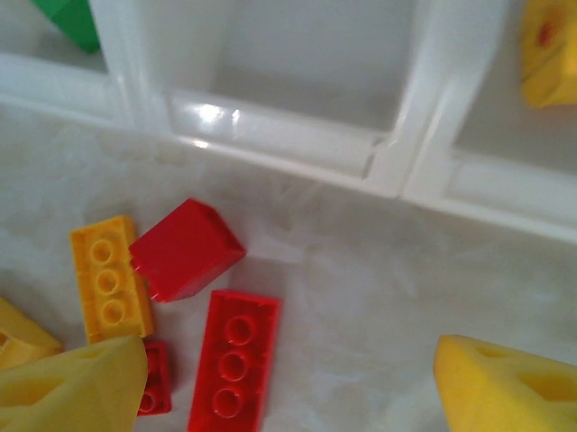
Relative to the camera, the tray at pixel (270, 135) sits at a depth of 149 millimetres.
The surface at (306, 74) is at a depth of 193 millimetres.
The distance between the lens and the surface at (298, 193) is 187 millimetres.
